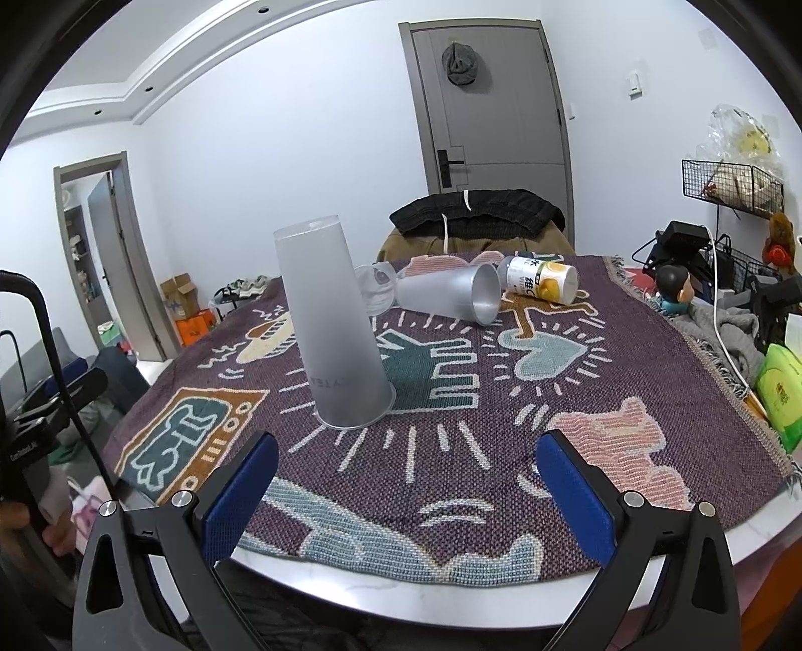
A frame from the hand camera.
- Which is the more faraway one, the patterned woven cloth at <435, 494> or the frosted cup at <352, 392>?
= frosted cup
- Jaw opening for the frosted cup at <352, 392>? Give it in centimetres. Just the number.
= 6
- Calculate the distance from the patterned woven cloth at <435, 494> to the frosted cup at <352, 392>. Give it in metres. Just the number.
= 0.12
